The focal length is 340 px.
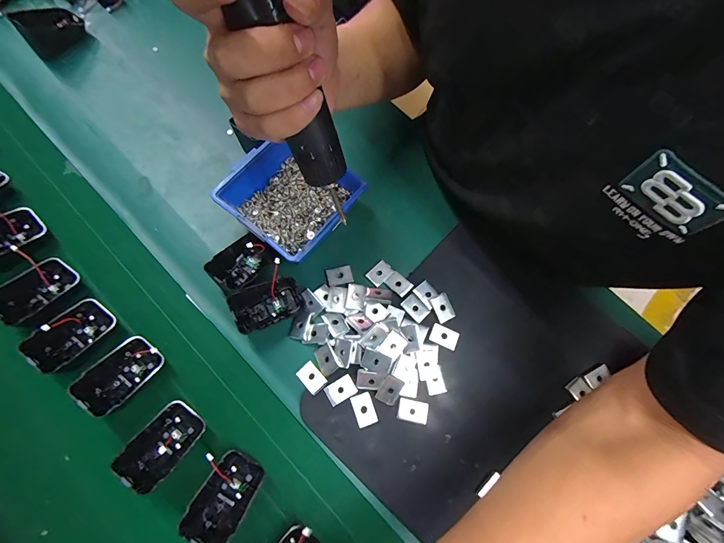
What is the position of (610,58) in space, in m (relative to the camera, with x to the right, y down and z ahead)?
(0.126, -0.108, 0.172)

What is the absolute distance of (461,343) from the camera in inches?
14.00

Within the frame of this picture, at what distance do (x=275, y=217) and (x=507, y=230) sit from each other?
0.245 m

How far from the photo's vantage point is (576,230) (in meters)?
0.254

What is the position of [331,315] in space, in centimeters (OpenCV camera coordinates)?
(-3.2, 4.6, 35.8)

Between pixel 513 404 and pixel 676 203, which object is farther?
pixel 513 404

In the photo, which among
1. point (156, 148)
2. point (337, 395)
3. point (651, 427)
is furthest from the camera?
point (156, 148)

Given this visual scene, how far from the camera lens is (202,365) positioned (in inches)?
14.55

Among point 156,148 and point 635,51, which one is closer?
point 635,51

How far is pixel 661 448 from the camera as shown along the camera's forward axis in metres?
0.212

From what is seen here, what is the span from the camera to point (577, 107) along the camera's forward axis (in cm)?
19.9

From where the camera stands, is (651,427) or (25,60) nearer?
(651,427)

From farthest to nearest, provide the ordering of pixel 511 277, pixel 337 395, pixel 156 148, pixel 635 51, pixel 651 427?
pixel 156 148 → pixel 511 277 → pixel 337 395 → pixel 651 427 → pixel 635 51

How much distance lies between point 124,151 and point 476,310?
445mm

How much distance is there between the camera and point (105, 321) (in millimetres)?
348

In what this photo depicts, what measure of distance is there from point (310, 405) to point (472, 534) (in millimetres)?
169

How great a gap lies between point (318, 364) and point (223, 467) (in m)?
0.124

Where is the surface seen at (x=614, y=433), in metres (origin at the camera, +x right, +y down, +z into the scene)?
(0.171, 0.109, 0.230)

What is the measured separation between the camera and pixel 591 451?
0.748 ft

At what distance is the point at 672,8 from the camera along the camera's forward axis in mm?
145

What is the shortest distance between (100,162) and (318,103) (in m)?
0.333

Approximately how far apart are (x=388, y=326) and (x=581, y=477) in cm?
18.8

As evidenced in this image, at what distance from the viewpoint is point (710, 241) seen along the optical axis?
178mm
